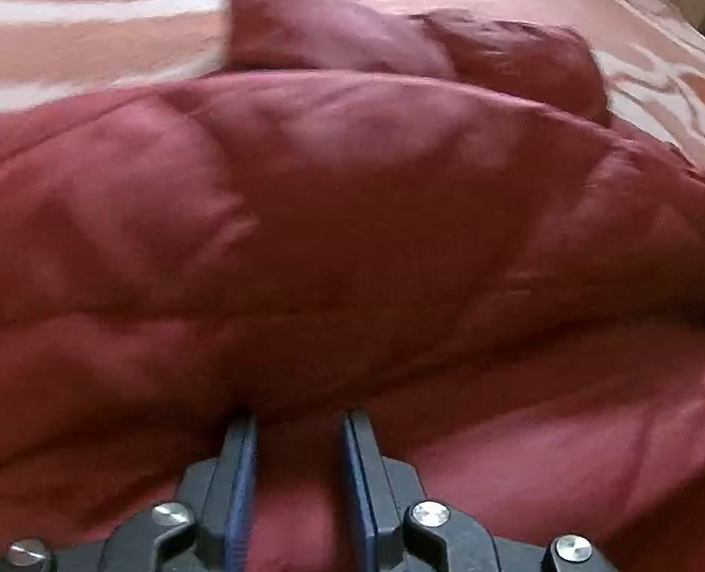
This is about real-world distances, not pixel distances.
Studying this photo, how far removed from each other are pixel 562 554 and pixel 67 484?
112mm

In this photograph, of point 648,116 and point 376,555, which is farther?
point 648,116

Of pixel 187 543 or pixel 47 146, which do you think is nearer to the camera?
pixel 187 543

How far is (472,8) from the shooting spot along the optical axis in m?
0.393

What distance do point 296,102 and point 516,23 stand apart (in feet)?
0.737

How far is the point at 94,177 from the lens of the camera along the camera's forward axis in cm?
10.6

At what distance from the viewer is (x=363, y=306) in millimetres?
117

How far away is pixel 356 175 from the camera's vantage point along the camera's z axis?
0.385 ft

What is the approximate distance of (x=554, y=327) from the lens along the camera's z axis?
0.455 feet

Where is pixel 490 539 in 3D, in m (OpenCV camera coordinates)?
(0.025, 0.043, 0.072)

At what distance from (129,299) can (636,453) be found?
142 mm

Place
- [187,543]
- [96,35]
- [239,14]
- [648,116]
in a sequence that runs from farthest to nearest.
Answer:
[648,116] → [96,35] → [239,14] → [187,543]

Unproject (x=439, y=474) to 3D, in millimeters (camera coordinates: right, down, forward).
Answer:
(23, 47, 114)

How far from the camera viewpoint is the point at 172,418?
10.7 cm

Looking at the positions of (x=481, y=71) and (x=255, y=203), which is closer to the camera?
(x=255, y=203)

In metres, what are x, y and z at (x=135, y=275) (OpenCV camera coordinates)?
(-0.050, -0.003, 0.103)

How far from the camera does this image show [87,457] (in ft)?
0.328

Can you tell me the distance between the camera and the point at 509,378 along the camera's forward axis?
0.431 feet

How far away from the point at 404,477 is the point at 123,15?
35.6 centimetres

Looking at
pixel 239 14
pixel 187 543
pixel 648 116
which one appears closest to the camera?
pixel 187 543

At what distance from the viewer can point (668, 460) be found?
11.2cm

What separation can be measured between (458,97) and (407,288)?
0.062 metres
